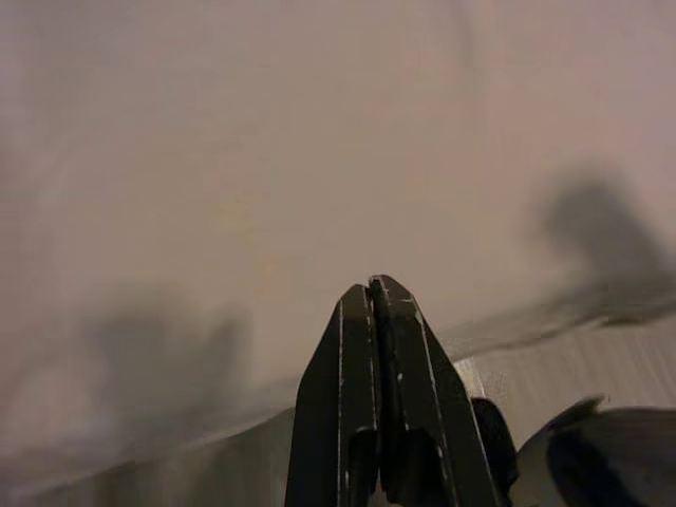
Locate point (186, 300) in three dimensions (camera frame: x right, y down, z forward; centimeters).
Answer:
(-9.3, 3.0, 26.0)

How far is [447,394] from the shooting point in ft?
0.229

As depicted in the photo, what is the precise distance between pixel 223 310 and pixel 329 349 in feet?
0.630

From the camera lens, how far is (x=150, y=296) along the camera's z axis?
260mm

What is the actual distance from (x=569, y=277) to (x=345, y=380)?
24.8 centimetres

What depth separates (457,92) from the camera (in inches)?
11.87

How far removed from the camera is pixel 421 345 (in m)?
0.076

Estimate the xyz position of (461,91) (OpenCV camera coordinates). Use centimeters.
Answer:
(8.5, -11.2, 30.2)

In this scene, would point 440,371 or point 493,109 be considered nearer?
point 440,371

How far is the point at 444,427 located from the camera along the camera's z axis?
0.212 feet

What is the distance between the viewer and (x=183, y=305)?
259mm

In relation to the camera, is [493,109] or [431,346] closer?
[431,346]

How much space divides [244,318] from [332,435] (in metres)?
0.202

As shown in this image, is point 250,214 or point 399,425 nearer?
point 399,425

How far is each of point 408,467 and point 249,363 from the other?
201 millimetres

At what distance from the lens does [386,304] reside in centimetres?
8.5

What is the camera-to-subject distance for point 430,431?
0.206 feet

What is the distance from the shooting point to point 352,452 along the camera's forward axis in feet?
0.212

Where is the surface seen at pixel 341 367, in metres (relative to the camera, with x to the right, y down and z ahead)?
(0.000, 0.020, 0.074)

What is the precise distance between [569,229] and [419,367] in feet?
0.811
